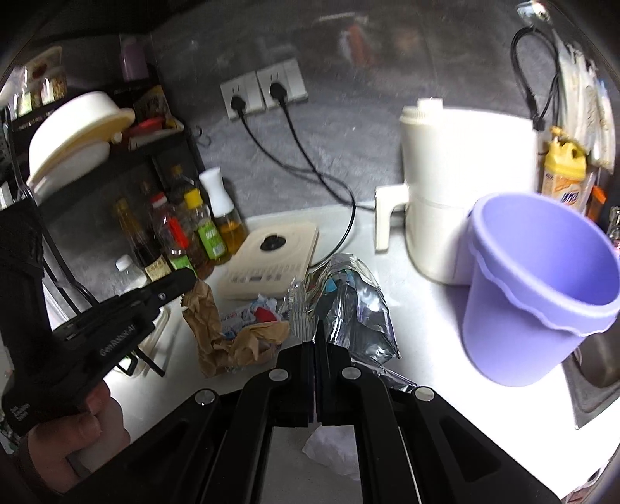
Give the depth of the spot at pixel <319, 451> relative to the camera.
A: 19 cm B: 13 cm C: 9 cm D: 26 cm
A: 19 cm
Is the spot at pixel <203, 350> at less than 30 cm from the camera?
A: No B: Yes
B: Yes
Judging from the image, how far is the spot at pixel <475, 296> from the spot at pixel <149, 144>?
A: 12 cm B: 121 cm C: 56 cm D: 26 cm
C: 56 cm
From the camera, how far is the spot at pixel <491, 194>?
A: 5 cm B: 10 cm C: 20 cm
C: 20 cm
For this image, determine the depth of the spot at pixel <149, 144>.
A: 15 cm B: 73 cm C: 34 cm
C: 34 cm
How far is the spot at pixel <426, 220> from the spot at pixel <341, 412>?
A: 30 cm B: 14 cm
A: 30 cm
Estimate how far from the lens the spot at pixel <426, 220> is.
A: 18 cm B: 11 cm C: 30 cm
C: 30 cm
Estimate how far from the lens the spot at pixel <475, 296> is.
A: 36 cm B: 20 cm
B: 20 cm
